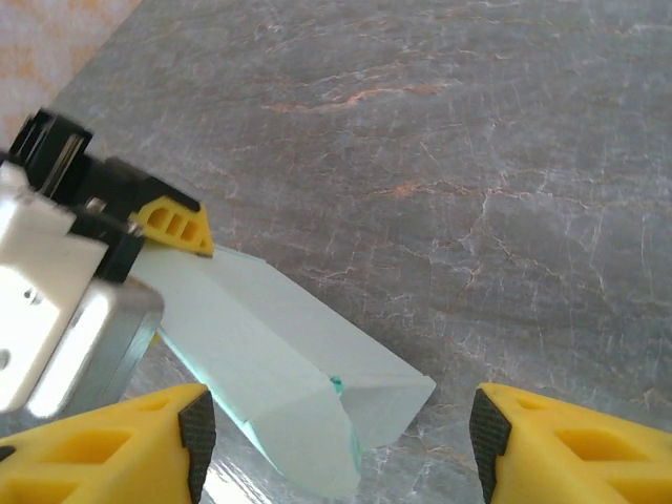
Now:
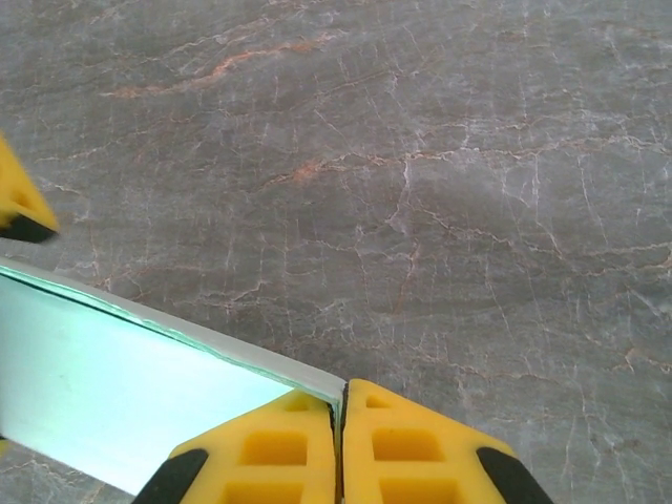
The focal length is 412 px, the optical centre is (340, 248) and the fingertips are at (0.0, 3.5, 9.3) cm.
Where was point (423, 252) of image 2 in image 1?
[484, 270]
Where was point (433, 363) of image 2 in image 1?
[471, 359]
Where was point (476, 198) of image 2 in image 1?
[539, 235]
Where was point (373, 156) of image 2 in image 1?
[460, 186]
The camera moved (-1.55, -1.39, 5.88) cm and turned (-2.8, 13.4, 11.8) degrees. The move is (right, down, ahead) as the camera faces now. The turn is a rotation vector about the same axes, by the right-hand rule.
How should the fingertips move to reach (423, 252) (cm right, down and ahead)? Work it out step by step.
Same point in image 1: (484, 270)
Lens distortion: small
Without the rotation = (484, 270) rotated by (2.8, -13.4, -11.8) degrees = (382, 231)
Shift in x = 382 - 423 = -41 px
Pixels from centre = 382 - 340 = 42 px
Depth = (focal length * move right - pixels from centre * move ahead) / shift = (412 * (-1.55) - 42 * 5.88) / (-41) = (-638.6 - 246.96) / (-41) = -885.56 / (-41) = 21.6 cm
Right of the camera = (x - centre x) * depth / focal length = (423 - 340) * 21.6 / 412 = 4.4 cm
Down from the camera = (y - centre y) * depth / focal length = (252 - 248) * 21.6 / 412 = 0.2 cm
Offset = (right, down, depth) - fingertips = (4.4, 0.2, 21.6) - (0.0, 3.5, 9.3) = (4.4, -3.3, 12.3) cm
Between the fingers? no
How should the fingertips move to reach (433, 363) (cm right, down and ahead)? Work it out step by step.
Same point in image 1: (471, 359)
Lens distortion: small
Without the rotation = (471, 359) rotated by (2.8, -13.4, -11.8) degrees = (387, 315)
Shift in y = 315 - 363 = -48 px
Pixels from centre = 315 - 248 = 67 px
Depth = (focal length * move down - pixels from centre * move ahead) / shift = (412 * (-1.39) - 67 * 5.88) / (-48) = (-572.68 - 393.96) / (-48) = -966.64 / (-48) = 20.1 cm
Right of the camera = (x - centre x) * depth / focal length = (433 - 340) * 20.1 / 412 = 4.5 cm
Down from the camera = (y - centre y) * depth / focal length = (363 - 248) * 20.1 / 412 = 5.6 cm
Offset = (right, down, depth) - fingertips = (4.5, 5.6, 20.1) - (0.0, 3.5, 9.3) = (4.5, 2.1, 10.8) cm
Between the fingers? no
